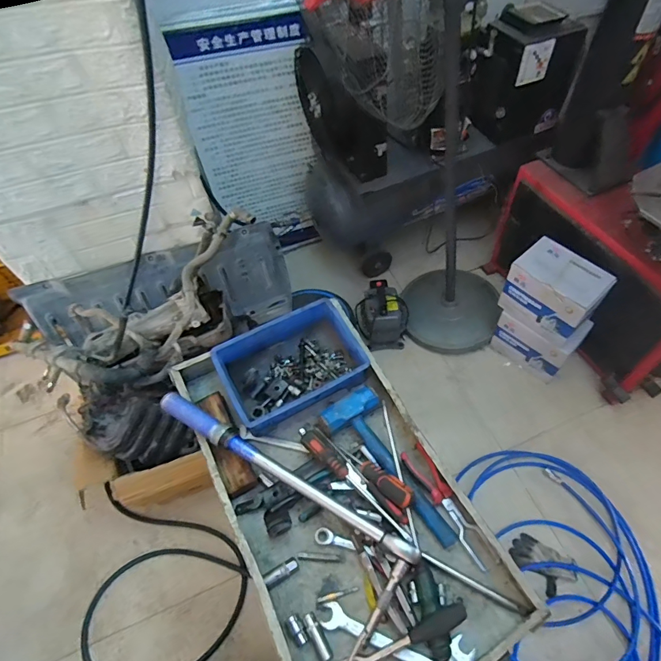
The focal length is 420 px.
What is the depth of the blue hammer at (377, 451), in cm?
70.7
